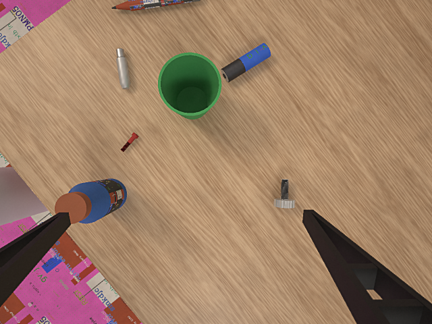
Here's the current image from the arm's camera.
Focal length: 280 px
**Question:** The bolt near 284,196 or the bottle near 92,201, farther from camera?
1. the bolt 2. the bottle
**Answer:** 1. the bolt

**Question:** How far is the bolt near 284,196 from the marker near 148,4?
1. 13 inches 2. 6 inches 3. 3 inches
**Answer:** 1. 13 inches

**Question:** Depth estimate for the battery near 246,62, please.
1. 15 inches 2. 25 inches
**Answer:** 1. 15 inches

